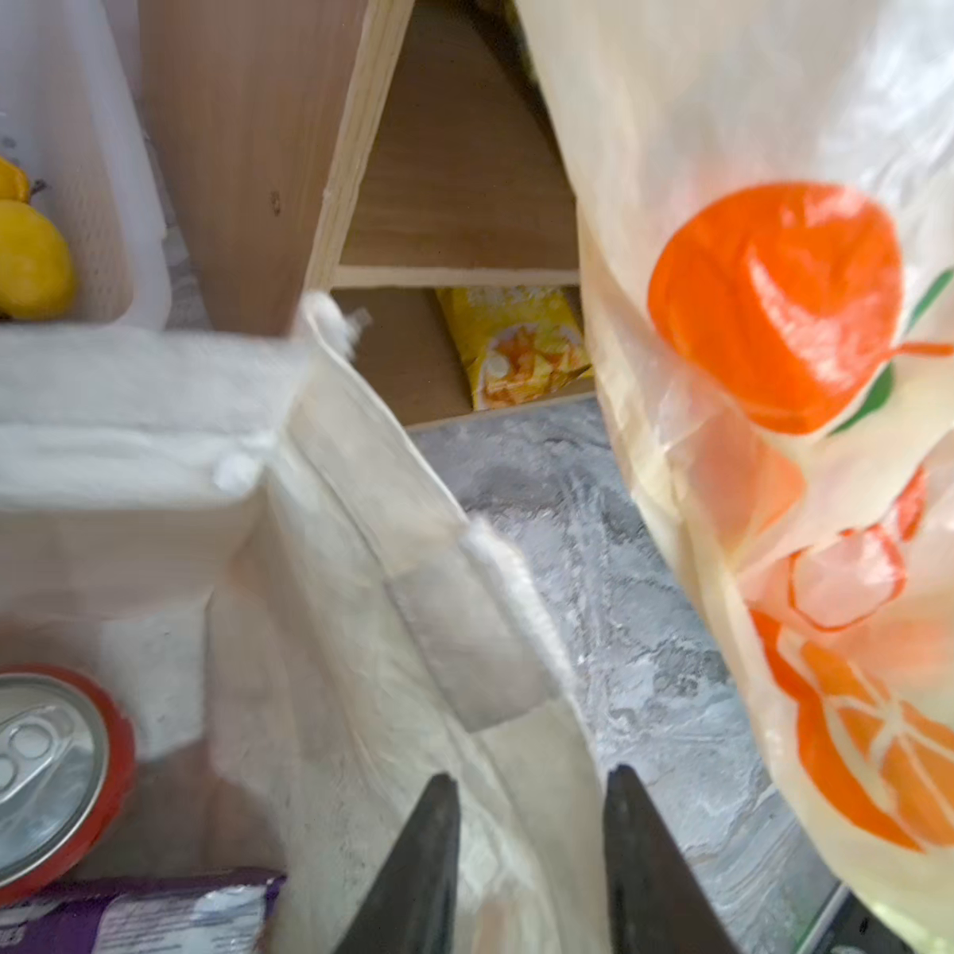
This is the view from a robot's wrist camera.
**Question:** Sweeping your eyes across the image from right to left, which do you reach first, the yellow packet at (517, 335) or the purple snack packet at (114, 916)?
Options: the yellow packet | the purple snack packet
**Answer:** the yellow packet

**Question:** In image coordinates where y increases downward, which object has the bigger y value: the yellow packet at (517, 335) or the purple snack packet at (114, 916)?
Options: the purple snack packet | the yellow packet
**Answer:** the purple snack packet

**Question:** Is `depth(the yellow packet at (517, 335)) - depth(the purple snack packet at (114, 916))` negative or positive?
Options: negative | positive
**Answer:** positive

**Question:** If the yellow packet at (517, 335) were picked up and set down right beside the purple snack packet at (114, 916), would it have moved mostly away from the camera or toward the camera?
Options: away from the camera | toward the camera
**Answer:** toward the camera

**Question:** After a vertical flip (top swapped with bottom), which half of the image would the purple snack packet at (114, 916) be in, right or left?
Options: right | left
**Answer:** left

